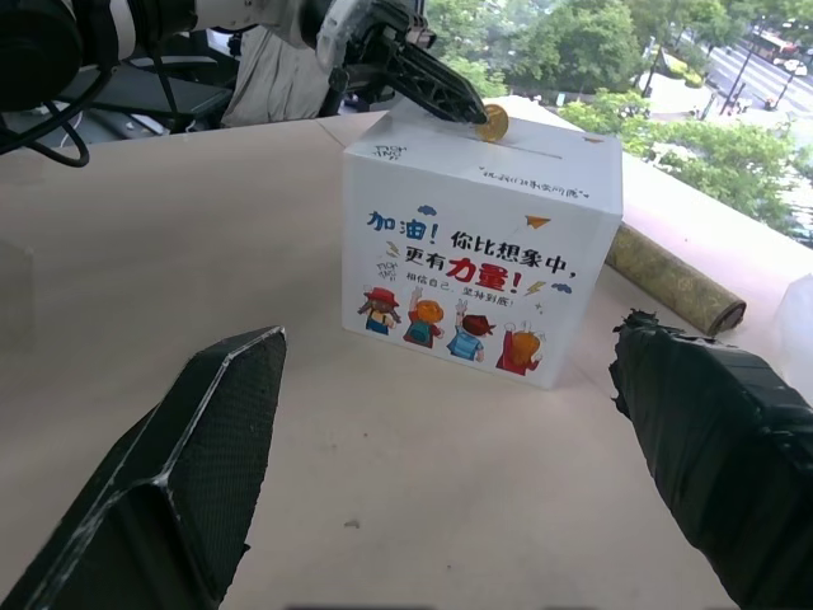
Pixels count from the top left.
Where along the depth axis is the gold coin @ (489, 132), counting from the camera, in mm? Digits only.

328

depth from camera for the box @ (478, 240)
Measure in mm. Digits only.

298

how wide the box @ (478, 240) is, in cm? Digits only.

15.6

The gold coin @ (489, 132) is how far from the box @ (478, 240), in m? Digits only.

0.082

